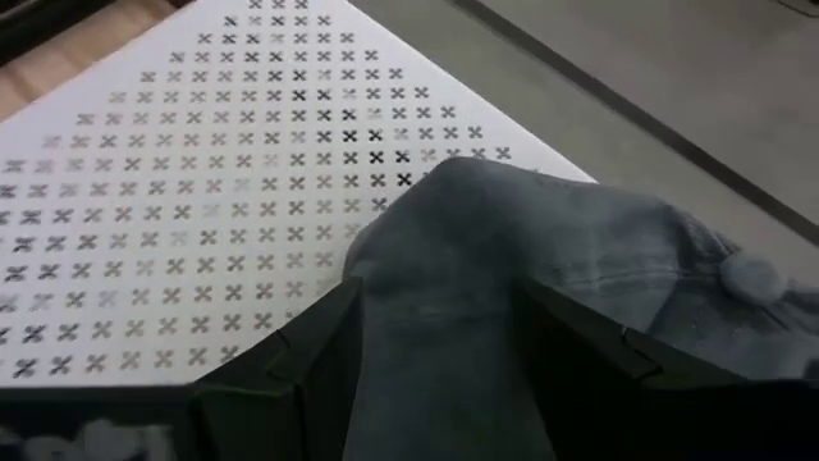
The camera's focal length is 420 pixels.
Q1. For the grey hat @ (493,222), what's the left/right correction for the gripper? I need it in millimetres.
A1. Best guess: 15 mm right.

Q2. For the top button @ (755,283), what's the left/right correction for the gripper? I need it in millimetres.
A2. Best guess: 87 mm right.

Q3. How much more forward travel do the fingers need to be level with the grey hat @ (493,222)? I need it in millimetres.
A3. It's 17 mm.

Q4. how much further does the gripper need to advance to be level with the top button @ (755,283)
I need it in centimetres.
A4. Around 0.6 cm to go.

